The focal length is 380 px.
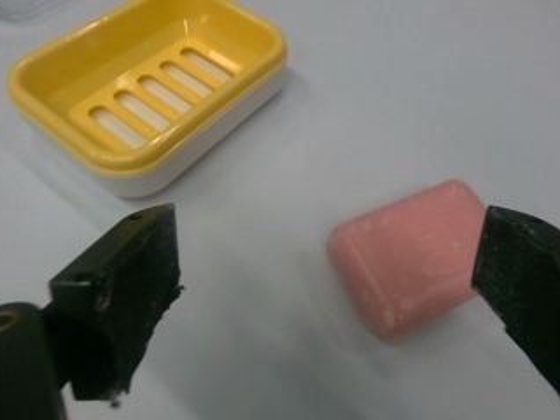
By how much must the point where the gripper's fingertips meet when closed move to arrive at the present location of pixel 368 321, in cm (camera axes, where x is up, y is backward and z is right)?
(-4.0, -4.6, 2.6)

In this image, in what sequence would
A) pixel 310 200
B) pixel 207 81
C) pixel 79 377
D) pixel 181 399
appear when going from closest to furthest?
1. pixel 79 377
2. pixel 181 399
3. pixel 310 200
4. pixel 207 81

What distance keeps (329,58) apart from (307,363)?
20.1 centimetres

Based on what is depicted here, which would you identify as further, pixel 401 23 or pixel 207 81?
pixel 401 23

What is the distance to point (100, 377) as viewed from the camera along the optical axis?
67 millimetres

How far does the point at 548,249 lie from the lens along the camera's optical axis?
0.07m

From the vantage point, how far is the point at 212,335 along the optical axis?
0.17 meters

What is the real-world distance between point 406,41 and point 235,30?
0.14 m

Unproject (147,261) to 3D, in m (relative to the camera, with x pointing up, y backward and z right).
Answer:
(-0.011, -0.080, -0.027)

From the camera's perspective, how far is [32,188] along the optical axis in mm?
196

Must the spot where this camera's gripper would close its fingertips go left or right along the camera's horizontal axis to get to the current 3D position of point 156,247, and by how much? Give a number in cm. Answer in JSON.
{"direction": "left", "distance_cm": 3.8}

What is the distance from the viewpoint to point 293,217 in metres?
0.20

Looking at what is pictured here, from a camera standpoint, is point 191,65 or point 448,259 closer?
point 448,259

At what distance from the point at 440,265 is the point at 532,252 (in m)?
0.09

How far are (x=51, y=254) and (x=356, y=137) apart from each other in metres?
0.17

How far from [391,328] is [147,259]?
10.6 cm

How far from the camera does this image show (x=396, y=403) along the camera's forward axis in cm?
16.0

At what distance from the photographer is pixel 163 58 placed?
233 mm

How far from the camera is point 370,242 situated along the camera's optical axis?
16.5 centimetres

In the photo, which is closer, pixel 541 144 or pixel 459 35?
pixel 541 144

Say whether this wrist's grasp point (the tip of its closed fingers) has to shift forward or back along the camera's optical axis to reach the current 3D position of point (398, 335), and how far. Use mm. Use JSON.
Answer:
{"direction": "forward", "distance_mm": 39}

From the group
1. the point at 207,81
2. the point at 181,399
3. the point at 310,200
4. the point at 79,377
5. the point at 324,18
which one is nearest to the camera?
the point at 79,377

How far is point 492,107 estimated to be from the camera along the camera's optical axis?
0.843 ft

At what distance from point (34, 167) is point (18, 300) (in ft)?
0.24

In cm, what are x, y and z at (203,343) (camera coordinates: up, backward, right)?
(-5.8, -16.5, -3.3)

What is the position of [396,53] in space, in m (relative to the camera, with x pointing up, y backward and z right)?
(0.115, -0.276, 0.085)

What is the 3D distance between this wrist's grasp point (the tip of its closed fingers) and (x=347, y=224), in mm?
62
